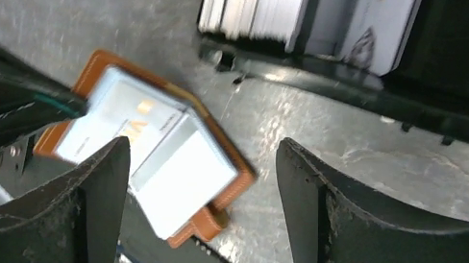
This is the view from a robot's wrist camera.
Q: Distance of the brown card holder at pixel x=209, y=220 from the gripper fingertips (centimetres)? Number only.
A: 14.5
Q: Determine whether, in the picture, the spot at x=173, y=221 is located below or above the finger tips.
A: below
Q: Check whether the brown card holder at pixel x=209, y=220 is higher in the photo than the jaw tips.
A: no
